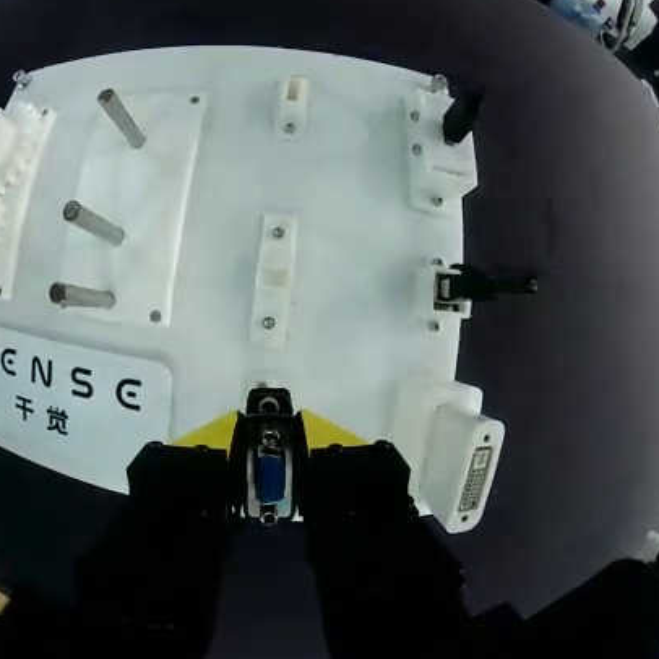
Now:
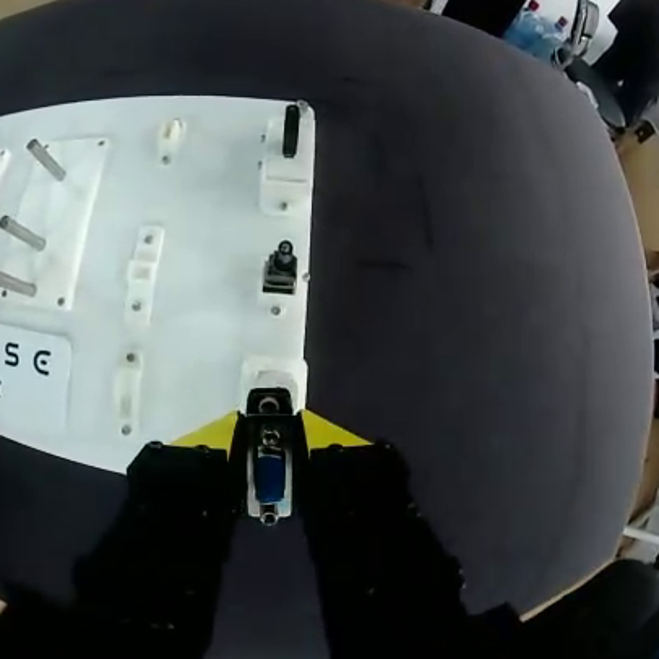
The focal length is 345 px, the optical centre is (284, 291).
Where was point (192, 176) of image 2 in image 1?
[325, 152]
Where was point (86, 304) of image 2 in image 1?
[191, 319]
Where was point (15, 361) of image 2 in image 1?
[87, 391]
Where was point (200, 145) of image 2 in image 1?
[329, 114]
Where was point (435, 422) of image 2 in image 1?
[551, 431]
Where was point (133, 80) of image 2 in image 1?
[219, 28]
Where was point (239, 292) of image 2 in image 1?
[394, 305]
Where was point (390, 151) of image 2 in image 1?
[520, 144]
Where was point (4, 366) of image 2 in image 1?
[70, 396]
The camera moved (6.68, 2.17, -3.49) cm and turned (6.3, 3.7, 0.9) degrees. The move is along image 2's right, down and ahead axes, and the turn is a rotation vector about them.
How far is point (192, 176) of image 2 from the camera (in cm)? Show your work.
Match in image 1: (325, 152)
Lens distortion: too large to triangulate
Estimated depth ≈ 20.2 cm
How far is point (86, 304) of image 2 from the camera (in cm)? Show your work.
Match in image 1: (191, 319)
Lens distortion: too large to triangulate
Estimated depth ≈ 18.1 cm
